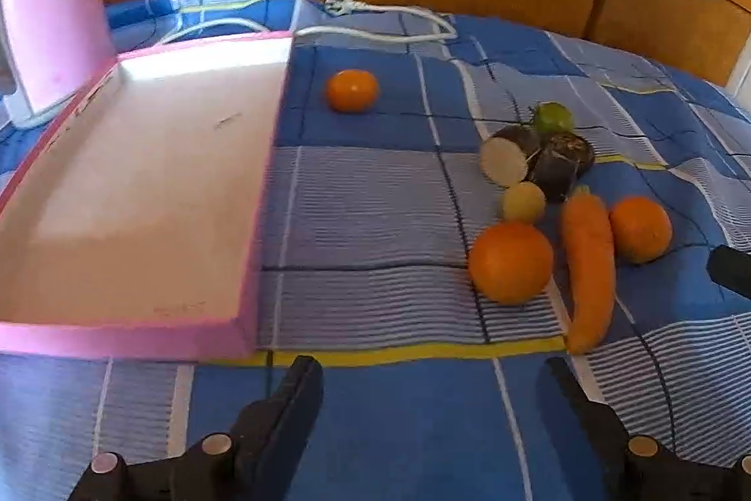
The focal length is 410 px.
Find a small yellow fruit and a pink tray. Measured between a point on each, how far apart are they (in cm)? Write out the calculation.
Small yellow fruit: at (524, 202), depth: about 22.1 cm
Pink tray: at (100, 324), depth: about 11.3 cm
Difference across the image: about 18.2 cm
Depth difference = 22.1 - 11.3 = 10.8 cm
Total distance = sqrt(difference across the image^2 + depth difference^2) = sqrt(18.2^2 + 10.8^2) = 21.2 cm
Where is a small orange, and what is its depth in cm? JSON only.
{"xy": [351, 90], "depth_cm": 27.5}
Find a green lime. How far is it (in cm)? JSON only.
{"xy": [554, 117], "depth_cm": 29.0}
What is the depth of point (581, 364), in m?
0.17
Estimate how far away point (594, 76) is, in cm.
42.1
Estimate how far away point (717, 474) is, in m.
0.06
